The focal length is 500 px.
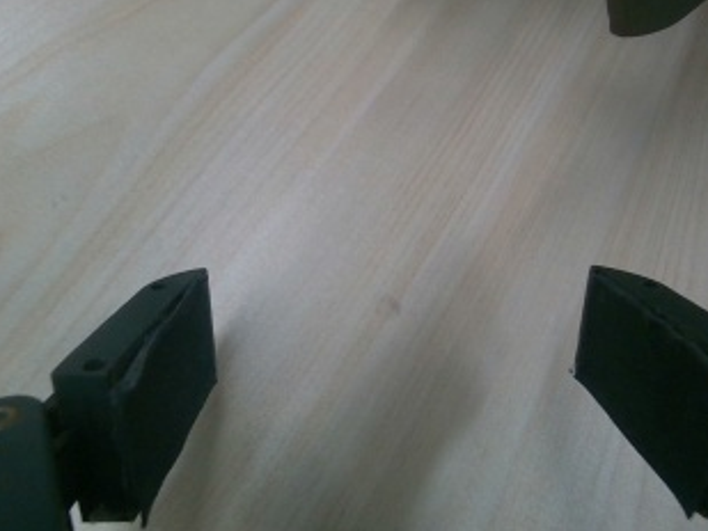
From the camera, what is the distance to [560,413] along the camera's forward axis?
0.121 m

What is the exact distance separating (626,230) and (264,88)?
11.4 centimetres

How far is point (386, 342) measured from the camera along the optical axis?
0.396 feet

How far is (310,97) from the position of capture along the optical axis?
0.476 ft

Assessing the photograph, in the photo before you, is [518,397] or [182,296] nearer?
[182,296]

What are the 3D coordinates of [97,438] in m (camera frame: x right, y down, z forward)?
(-0.032, 0.022, 0.061)

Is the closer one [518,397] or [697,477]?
[697,477]

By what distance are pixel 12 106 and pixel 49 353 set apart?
0.227 feet

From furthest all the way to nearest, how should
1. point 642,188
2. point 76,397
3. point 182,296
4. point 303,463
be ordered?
point 642,188, point 303,463, point 182,296, point 76,397

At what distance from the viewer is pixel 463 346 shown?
0.124 metres

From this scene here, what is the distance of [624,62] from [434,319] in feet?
0.406

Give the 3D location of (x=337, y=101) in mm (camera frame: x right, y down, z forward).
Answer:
(-5, -48, 146)

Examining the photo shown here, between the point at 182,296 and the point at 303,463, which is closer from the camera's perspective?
the point at 182,296

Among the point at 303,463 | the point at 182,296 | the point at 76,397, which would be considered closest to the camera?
the point at 76,397

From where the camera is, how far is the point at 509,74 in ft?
0.533

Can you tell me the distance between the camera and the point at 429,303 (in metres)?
0.127

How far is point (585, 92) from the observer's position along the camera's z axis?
166 mm

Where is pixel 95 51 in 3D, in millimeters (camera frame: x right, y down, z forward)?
(-74, -61, 139)

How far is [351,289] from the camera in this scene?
12.4 centimetres

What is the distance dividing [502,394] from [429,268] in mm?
36

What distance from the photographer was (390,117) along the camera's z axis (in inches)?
5.80

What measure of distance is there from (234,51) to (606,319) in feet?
0.410
